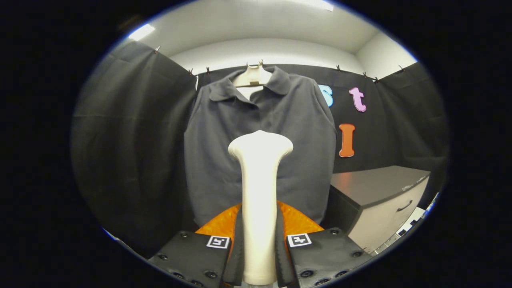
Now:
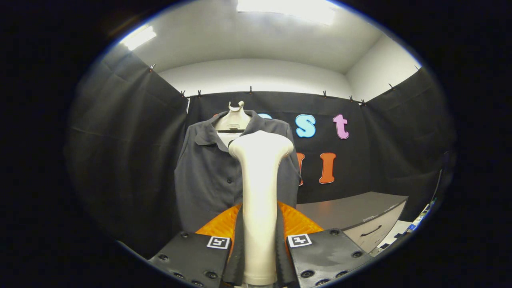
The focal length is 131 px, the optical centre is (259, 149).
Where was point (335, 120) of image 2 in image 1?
[351, 92]
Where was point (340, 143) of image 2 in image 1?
[358, 115]
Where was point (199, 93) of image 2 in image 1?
[208, 69]
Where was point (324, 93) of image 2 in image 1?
[337, 68]
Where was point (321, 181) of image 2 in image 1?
[341, 154]
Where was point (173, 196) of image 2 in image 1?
[184, 176]
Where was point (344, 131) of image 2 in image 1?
[361, 104]
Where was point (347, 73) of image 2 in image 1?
[357, 53]
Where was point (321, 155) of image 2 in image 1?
[341, 126]
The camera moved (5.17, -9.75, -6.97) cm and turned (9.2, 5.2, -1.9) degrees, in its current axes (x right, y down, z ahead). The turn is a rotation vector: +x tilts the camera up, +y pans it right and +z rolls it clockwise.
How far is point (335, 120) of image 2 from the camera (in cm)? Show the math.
In image 1: (351, 92)
Lens distortion: too large to triangulate
Depth ≈ 119.4 cm
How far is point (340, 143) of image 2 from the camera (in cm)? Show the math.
In image 1: (358, 115)
Lens distortion: too large to triangulate
Depth ≈ 114.6 cm
